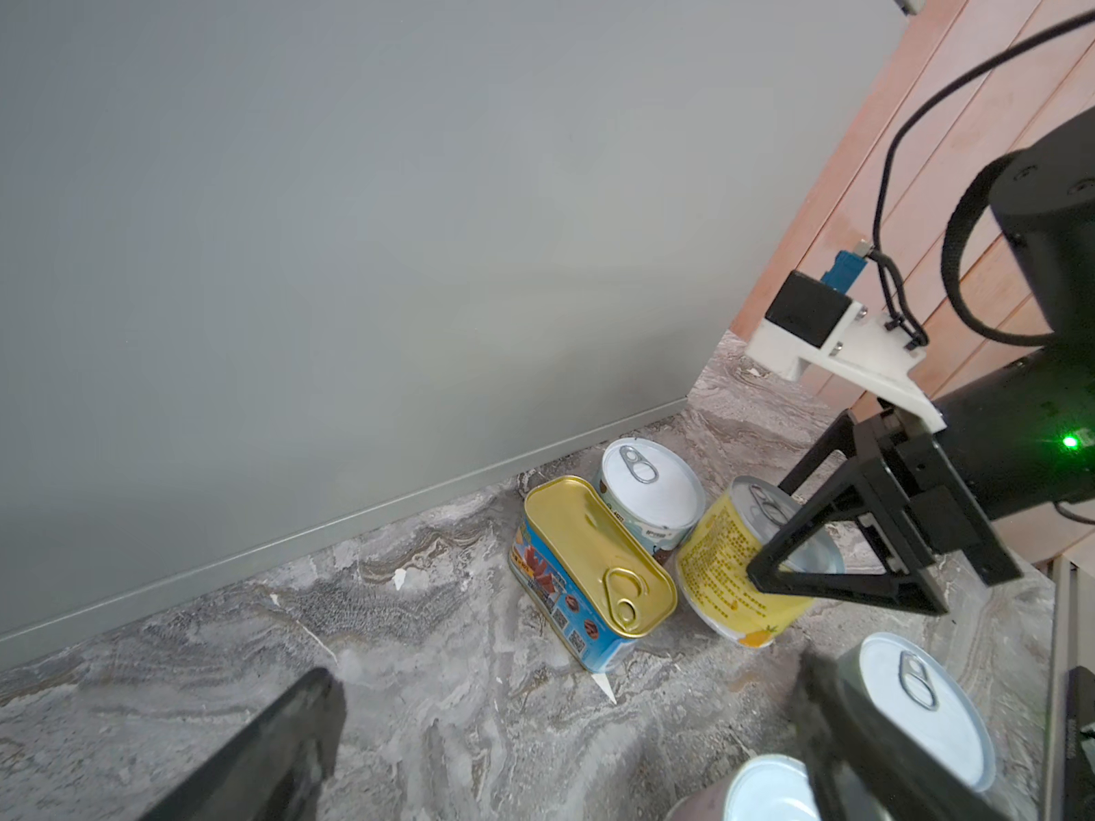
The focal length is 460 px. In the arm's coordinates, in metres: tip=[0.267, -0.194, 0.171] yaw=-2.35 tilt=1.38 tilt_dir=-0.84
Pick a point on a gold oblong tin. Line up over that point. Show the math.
Gold oblong tin: pixel (595, 562)
Spot straight below the gripper: below the image
Offset right in the image ≈ 0.057 m
Offset up in the image ≈ 0.120 m
Image right, in the arm's axes = (cos(yaw), sin(yaw)) = (cos(-2.35), sin(-2.35)) = (-0.703, -0.711)
Image up, in the arm's axes = (-sin(yaw), cos(yaw)) = (0.711, -0.703)
Move = offset right * image right + offset up * image up = 0.057 * (-0.703, -0.711) + 0.120 * (0.711, -0.703) = (0.045, -0.125) m
Goal = tip + move = (0.267, -0.194) + (0.045, -0.125) = (0.312, -0.319) m
Length of the move = sqrt(0.045^2 + (-0.125)^2) = 0.133 m
Lined up before moving (within 0.02 m)? 0.133 >= 0.02, so no
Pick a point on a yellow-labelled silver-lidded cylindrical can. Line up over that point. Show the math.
Yellow-labelled silver-lidded cylindrical can: pixel (722, 568)
Spot straight below the gripper: below the image
Offset right in the image ≈ 0.124 m
Offset up in the image ≈ 0.112 m
Image right, in the arm's axes = (cos(yaw), sin(yaw)) = (cos(-2.35), sin(-2.35)) = (-0.703, -0.711)
Image up, in the arm's axes = (-sin(yaw), cos(yaw)) = (0.711, -0.703)
Move = offset right * image right + offset up * image up = 0.124 * (-0.703, -0.711) + 0.112 * (0.711, -0.703) = (-0.008, -0.167) m
Goal = tip + move = (0.267, -0.194) + (-0.008, -0.167) = (0.259, -0.361) m
Length of the move = sqrt((-0.008)^2 + (-0.167)^2) = 0.167 m
Lined up before moving (within 0.02 m)? 0.167 >= 0.02, so no
